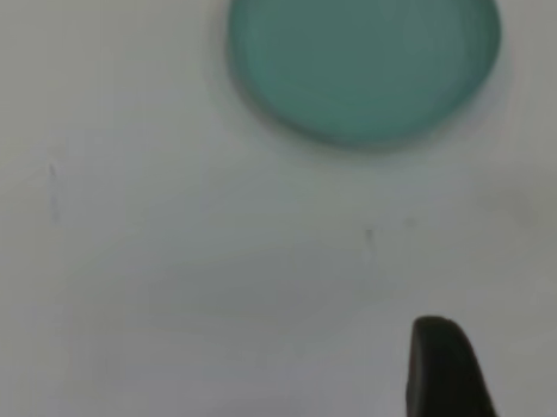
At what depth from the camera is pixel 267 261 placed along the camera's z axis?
471mm

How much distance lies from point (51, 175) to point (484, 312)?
29.9 cm

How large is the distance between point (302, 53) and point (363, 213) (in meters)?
0.138

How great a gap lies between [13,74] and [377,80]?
0.874 feet

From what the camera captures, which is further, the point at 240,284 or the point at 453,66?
the point at 453,66

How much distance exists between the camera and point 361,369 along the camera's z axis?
0.437 meters

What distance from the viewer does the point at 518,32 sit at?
1.825ft

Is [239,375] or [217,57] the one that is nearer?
[239,375]

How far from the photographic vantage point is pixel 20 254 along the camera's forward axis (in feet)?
1.557

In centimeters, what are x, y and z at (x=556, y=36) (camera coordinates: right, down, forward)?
(21.0, -13.1, 55.4)

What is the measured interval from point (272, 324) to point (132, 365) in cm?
8.7

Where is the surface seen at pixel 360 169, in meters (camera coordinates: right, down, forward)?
(0.057, -0.027, 0.502)

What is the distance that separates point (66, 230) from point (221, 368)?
140 mm

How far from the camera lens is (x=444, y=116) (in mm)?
515

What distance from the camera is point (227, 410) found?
428 millimetres

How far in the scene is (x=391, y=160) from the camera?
505mm

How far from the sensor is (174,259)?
1.548 ft

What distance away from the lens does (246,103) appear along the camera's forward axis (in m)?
0.527

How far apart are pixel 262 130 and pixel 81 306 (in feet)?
0.564

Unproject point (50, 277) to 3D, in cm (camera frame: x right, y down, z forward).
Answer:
(-14.4, 4.4, 46.7)

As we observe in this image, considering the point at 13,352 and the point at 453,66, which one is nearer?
the point at 13,352
